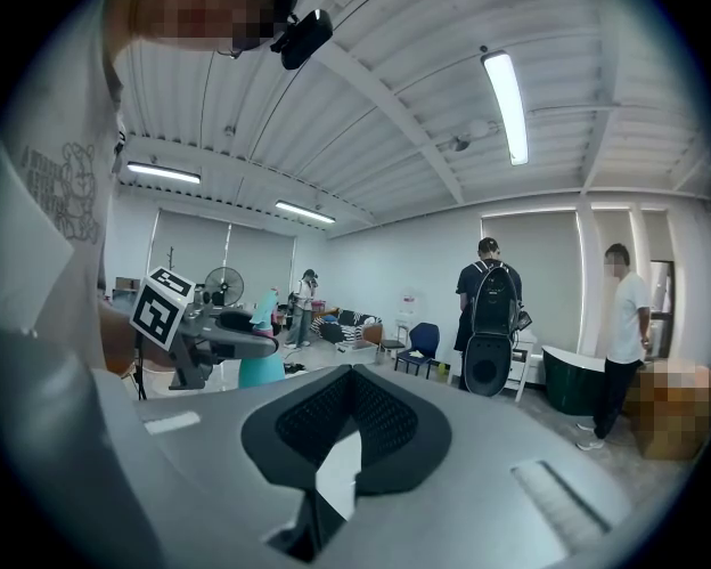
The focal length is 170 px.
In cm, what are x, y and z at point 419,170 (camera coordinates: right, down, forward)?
(85.1, -151.0, 195.6)

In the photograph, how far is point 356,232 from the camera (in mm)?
4162

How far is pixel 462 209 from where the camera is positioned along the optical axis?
245.4cm

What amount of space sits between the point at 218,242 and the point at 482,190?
202.84 inches

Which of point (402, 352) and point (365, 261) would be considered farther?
point (365, 261)

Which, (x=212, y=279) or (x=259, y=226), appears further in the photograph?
(x=259, y=226)

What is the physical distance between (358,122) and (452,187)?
4.844 feet

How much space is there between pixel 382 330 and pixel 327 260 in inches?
100.85

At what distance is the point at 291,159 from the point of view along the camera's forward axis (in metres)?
1.89

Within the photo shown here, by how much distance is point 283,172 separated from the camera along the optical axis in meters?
2.18

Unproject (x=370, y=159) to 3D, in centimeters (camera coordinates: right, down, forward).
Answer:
(19.1, -156.9, 187.0)

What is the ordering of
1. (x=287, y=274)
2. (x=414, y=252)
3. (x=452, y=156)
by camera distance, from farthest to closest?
(x=287, y=274)
(x=414, y=252)
(x=452, y=156)

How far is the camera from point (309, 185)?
2.53 metres

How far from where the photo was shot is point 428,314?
2732mm

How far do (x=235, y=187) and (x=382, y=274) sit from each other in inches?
129.31

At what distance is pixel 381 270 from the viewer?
11.606ft

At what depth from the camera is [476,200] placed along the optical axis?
2.09 m

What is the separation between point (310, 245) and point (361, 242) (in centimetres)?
151.6

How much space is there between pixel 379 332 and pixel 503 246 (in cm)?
258.3

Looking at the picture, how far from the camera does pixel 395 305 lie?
3214 mm

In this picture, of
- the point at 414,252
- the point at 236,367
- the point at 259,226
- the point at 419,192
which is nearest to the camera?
the point at 236,367

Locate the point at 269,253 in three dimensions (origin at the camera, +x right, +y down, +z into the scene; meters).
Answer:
(-2.156, -0.769, 4.027)

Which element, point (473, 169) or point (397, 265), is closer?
point (473, 169)
